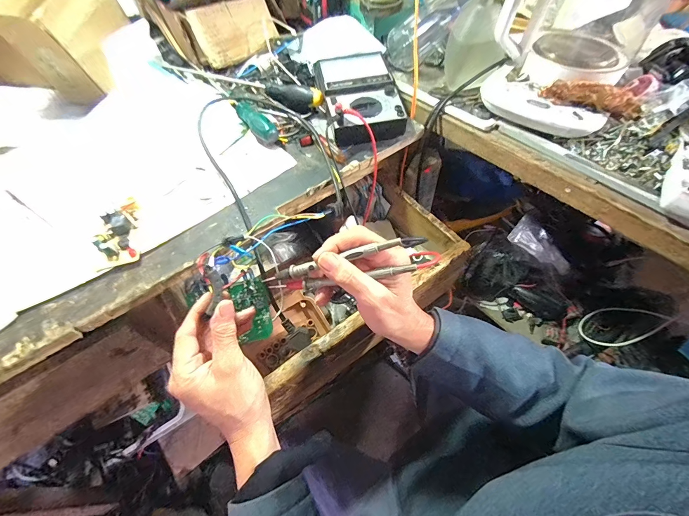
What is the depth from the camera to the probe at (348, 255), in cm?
30.0
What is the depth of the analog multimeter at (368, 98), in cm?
49.8
